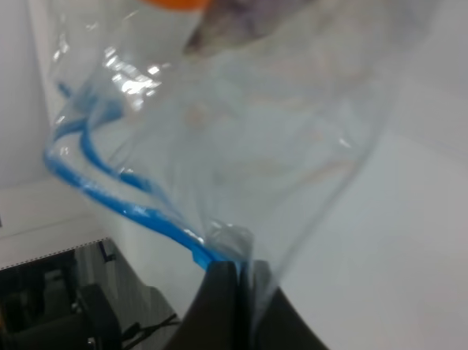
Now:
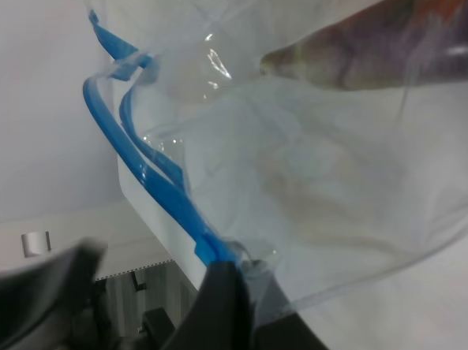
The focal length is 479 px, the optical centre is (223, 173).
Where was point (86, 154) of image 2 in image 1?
[20, 126]
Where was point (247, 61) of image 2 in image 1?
[150, 23]
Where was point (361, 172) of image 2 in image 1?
[253, 139]
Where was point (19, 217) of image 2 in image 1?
out of view
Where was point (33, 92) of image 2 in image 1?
out of view
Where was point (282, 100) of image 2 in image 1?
[182, 65]
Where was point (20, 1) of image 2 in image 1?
out of view
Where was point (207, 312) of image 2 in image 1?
on the gripper
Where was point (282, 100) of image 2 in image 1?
[181, 65]
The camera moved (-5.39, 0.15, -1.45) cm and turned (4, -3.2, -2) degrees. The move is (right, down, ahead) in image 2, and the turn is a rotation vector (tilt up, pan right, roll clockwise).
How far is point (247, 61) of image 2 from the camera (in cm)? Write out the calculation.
Same point in image 1: (150, 23)
Lens distortion: small
Without the rotation = (150, 23) rotated by (-4, 3.2, 2) degrees = (183, 58)
Parallax in x = 183 - 247 = -64 px
Pixels from centre = 183 - 223 = -40 px
Depth = (focal length * move right - pixels from centre * move ahead) / parallax = (479 * (-5.39) - (-40) * (-1.45)) / (-64) = (-2581.81 - 58) / (-64) = -2639.81 / (-64) = 41.2 cm
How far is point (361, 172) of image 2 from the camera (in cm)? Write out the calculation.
Same point in image 1: (253, 139)
Lens distortion: small
Without the rotation = (253, 139) rotated by (-4, 3.2, 2) degrees = (280, 174)
Parallax in x = 280 - 361 = -81 px
Pixels from centre = 280 - 223 = 57 px
Depth = (focal length * move right - pixels from centre * move ahead) / parallax = (479 * (-5.39) - 57 * (-1.45)) / (-81) = (-2581.81 - (-82.65)) / (-81) = -2499.16 / (-81) = 30.9 cm
